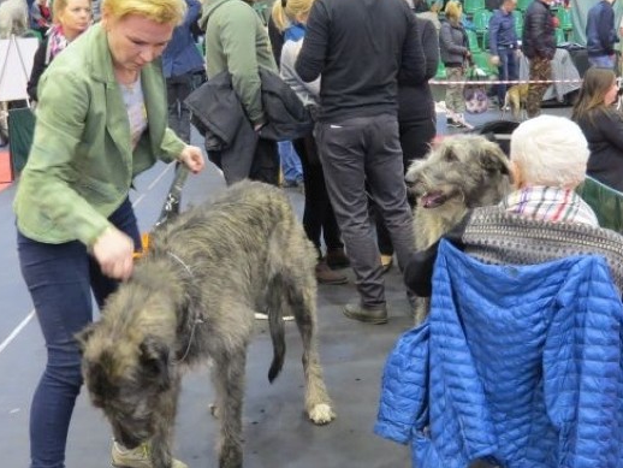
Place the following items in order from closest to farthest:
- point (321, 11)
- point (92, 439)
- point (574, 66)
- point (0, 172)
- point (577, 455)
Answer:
point (577, 455) < point (92, 439) < point (321, 11) < point (0, 172) < point (574, 66)

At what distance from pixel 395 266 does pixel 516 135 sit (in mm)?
2652

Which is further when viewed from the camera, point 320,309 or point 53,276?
point 320,309

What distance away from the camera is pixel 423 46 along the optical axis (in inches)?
206

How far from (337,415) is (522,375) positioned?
1.14 meters

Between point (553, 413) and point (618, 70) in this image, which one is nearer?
point (553, 413)

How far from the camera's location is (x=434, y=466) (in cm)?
264

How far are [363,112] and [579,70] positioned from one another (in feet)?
28.5

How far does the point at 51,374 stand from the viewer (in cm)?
248

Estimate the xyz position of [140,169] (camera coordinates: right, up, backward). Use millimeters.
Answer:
(-531, 201, -2700)

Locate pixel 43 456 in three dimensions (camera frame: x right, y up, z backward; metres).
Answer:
(-0.79, -0.66, -2.58)

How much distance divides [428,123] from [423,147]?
14cm

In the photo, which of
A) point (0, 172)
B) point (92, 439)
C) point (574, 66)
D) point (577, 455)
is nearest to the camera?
point (577, 455)

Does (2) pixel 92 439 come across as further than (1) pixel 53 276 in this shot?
Yes

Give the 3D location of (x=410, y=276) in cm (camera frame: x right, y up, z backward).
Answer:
(31, -13, -273)

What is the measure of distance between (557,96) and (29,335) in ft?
30.9

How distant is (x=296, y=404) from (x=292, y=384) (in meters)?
0.20

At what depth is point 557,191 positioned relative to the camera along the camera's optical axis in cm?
259

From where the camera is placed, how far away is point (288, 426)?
3.41 m

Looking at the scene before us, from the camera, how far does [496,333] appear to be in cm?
249

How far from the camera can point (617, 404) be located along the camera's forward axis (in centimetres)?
243

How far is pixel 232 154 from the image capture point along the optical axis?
4.33 metres

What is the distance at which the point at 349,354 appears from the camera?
4046mm
